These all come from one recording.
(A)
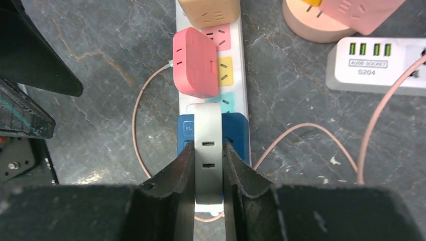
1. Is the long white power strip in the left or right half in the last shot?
Right
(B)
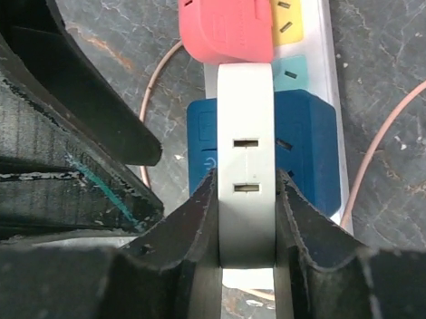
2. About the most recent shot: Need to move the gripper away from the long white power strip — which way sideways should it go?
Left
